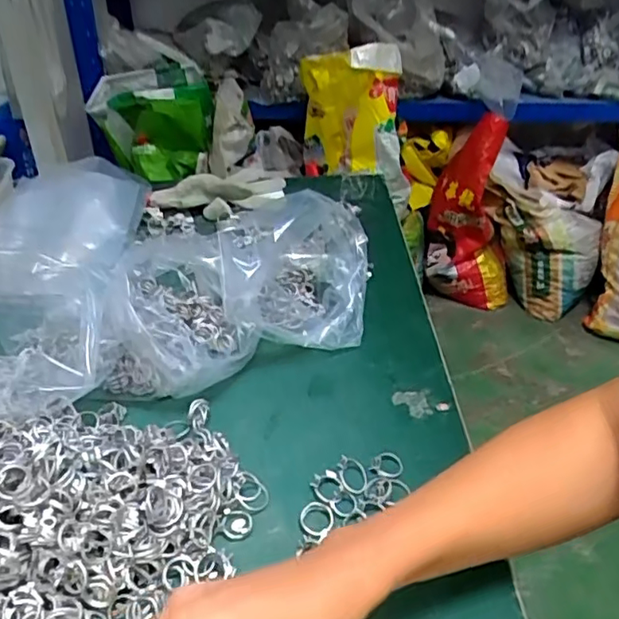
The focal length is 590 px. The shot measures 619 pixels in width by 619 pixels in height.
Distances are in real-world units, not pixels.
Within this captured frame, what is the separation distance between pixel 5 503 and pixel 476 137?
60.99 inches

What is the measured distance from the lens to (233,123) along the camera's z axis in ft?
5.28

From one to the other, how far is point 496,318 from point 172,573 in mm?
1648

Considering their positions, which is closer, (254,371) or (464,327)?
(254,371)

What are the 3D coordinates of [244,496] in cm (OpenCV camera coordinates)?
(-4.6, 13.2, 41.2)

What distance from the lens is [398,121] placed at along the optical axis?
5.617 feet

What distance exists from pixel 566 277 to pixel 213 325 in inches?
60.35

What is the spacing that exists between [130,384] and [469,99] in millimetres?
1655

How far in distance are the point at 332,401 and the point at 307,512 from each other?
0.374ft

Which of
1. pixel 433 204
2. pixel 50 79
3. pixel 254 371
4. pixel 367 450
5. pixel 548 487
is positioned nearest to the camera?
pixel 548 487

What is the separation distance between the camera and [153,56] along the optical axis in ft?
5.61

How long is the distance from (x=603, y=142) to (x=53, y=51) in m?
1.91

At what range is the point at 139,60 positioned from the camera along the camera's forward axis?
166.6cm

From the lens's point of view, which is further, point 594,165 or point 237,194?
point 594,165

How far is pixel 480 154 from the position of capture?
5.297 feet

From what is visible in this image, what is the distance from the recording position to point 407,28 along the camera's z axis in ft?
5.43

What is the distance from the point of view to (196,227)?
76.1 cm

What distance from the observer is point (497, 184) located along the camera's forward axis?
1.96 meters

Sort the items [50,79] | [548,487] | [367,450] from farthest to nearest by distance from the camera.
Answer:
[50,79], [367,450], [548,487]

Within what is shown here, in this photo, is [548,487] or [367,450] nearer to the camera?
[548,487]

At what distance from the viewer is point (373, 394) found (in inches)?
19.71

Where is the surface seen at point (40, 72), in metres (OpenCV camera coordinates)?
(-0.312, -0.275, 0.681)

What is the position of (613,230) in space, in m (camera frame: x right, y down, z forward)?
(0.899, -0.235, 1.733)
